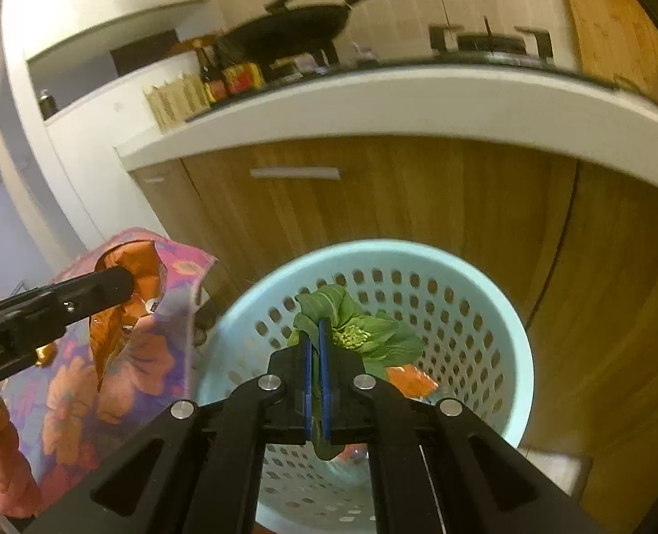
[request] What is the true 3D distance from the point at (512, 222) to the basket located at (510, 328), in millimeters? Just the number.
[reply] 100
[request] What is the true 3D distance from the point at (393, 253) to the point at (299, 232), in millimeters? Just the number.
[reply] 179
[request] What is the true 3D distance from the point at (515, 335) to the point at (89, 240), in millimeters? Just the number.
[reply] 973
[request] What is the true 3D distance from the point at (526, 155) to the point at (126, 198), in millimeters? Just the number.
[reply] 955
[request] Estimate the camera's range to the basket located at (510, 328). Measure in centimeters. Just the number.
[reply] 17.4
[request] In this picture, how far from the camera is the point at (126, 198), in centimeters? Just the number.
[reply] 68.4
